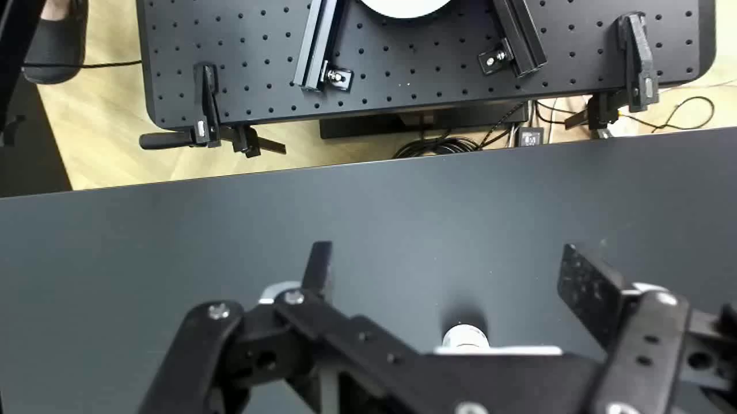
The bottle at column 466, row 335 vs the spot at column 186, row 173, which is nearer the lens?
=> bottle at column 466, row 335
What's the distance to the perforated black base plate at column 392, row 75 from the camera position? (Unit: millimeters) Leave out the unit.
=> 508
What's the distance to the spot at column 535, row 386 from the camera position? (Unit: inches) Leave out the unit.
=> 3.4
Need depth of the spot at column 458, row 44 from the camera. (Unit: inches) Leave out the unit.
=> 19.5
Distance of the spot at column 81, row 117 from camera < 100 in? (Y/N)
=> Y
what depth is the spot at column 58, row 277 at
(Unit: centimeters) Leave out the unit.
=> 60.4
